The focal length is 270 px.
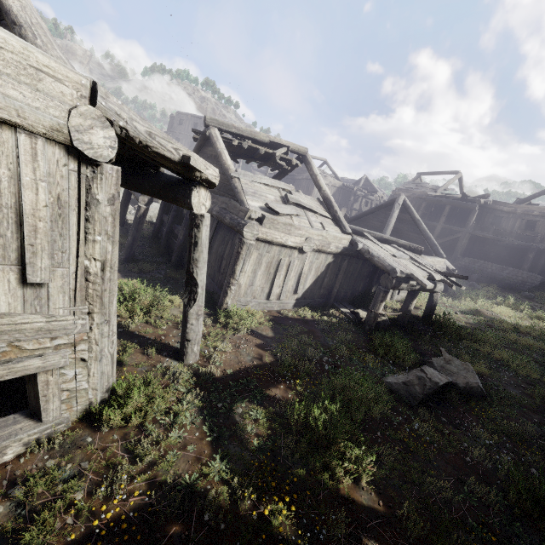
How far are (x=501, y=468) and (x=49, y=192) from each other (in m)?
8.82

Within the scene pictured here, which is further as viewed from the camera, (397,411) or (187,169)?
(397,411)

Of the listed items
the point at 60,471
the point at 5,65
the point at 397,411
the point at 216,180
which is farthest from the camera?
the point at 397,411

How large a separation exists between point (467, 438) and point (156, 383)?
6.58 meters

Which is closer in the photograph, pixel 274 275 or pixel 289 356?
pixel 289 356

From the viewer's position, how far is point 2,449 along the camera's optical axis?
3.49 m

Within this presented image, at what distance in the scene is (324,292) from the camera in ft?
38.4

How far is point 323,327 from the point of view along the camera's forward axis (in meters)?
9.67

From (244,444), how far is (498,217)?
3689 centimetres

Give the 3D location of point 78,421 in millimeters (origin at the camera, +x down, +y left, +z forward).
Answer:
(2358, 3074, 4324)

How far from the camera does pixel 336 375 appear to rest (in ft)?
23.5

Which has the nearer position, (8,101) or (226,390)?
(8,101)

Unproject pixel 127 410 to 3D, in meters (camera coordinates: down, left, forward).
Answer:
(2.28, 2.40, 4.51)

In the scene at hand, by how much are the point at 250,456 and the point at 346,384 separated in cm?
279

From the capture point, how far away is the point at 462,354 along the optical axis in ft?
33.7

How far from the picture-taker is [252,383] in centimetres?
603

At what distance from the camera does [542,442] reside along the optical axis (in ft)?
21.0

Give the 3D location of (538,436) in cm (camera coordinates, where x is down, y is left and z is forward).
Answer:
(397, -645, 660)

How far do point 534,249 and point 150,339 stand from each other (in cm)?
2772

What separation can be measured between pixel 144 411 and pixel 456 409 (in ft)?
24.1

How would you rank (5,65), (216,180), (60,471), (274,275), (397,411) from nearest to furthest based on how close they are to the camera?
1. (5,65)
2. (60,471)
3. (216,180)
4. (397,411)
5. (274,275)

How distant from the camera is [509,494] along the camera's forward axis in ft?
15.4

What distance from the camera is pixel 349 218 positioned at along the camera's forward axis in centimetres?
2241
